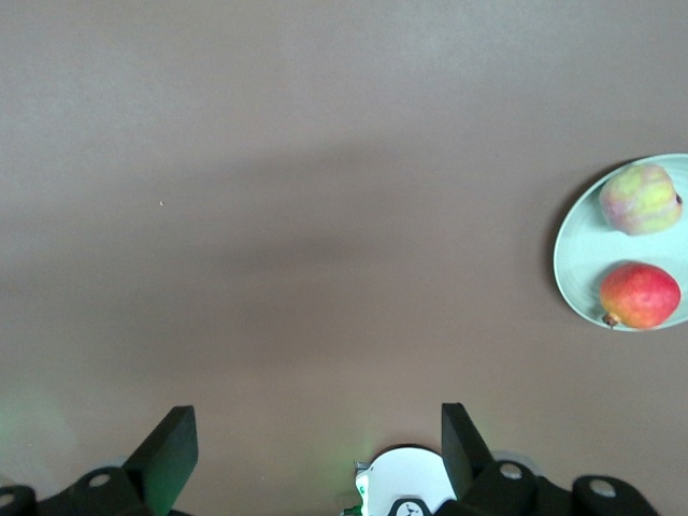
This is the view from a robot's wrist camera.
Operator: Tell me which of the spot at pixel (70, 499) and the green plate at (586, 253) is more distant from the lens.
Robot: The more distant is the green plate at (586, 253).
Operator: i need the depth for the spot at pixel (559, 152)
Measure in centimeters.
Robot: Somewhere near 48.6 centimeters.
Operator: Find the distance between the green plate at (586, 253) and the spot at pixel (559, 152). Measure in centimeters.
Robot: Best guess: 13.4 centimeters.
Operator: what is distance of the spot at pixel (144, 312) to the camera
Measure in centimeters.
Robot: Looks like 63.7 centimeters.
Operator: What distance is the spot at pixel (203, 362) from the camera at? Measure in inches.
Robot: Roughly 26.1 inches from the viewpoint.
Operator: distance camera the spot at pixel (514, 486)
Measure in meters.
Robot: 0.098 meters from the camera.
